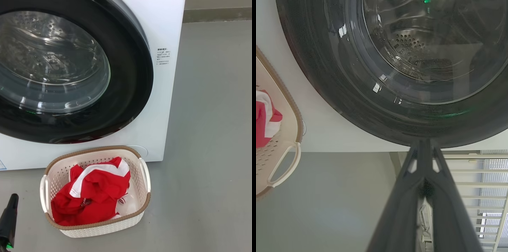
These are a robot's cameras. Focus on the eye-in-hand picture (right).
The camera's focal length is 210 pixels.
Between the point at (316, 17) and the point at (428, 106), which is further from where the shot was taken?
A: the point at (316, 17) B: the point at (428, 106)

B

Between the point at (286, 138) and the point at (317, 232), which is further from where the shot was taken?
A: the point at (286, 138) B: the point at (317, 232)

B

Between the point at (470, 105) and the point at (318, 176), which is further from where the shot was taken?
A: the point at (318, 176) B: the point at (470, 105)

A

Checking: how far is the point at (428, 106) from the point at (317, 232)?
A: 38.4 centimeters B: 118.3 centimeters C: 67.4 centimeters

C

